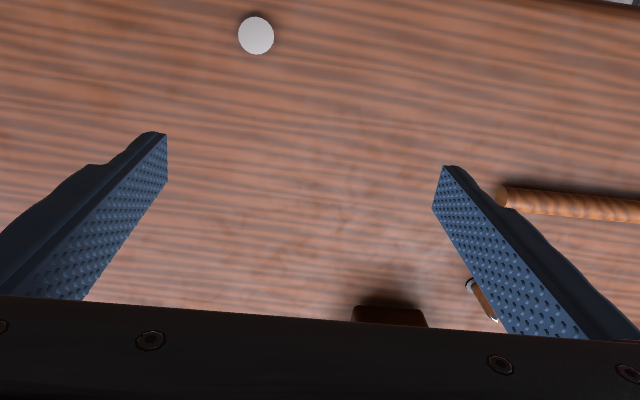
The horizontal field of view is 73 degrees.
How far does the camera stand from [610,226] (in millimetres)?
508

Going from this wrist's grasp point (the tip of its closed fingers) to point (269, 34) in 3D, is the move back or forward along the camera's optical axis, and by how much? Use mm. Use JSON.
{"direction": "forward", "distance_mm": 183}

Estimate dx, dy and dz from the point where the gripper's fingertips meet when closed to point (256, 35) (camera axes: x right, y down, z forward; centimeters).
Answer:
(-5.0, -13.5, 18.3)

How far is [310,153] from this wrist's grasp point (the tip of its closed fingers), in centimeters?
24.4

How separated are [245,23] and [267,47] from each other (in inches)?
1.08

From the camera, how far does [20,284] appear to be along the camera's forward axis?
3.70 inches

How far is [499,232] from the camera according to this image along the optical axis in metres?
0.149

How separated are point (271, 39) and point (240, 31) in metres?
0.028

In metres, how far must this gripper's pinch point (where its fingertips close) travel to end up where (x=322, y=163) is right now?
0.249

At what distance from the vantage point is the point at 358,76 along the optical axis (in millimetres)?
419

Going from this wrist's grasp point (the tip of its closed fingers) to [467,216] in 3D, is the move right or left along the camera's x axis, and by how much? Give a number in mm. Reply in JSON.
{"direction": "right", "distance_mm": 66}

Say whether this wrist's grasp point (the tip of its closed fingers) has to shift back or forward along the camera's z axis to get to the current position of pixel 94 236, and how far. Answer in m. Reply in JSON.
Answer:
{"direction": "back", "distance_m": 0.080}

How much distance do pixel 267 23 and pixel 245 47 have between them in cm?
2.9

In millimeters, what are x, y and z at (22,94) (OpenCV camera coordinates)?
(-280, -99, 409)

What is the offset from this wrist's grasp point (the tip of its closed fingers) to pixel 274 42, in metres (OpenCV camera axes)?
(-0.035, -0.133, 0.193)

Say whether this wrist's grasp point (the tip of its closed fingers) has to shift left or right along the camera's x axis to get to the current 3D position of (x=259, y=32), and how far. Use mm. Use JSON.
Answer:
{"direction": "left", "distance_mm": 47}

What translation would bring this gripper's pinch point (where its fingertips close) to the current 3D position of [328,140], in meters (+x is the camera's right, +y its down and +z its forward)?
(0.015, -0.048, 0.237)

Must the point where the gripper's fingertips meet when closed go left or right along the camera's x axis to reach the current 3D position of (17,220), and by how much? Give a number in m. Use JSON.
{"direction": "left", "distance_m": 0.073}

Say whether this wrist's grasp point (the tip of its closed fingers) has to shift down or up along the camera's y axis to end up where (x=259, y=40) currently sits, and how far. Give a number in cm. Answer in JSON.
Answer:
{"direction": "up", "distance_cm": 13.1}

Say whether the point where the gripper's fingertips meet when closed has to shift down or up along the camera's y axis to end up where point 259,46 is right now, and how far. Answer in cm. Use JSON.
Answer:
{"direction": "up", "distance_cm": 12.6}
